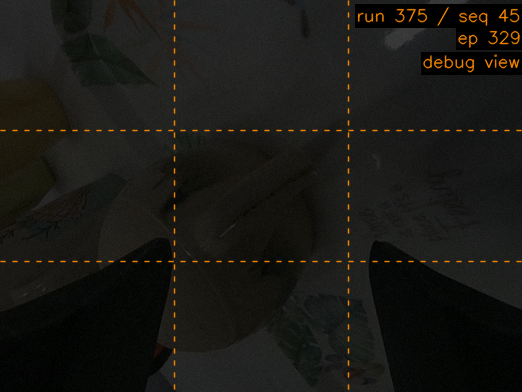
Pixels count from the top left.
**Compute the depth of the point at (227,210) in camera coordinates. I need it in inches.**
6.1 inches

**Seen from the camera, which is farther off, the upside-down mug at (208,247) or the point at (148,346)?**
the upside-down mug at (208,247)

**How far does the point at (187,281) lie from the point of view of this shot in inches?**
6.8 inches

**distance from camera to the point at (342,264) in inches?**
8.8 inches

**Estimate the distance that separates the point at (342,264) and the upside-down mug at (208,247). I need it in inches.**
3.5 inches

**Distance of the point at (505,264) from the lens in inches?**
6.2 inches

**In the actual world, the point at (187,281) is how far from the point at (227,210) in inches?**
1.5 inches

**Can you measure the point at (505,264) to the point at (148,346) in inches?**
5.3 inches

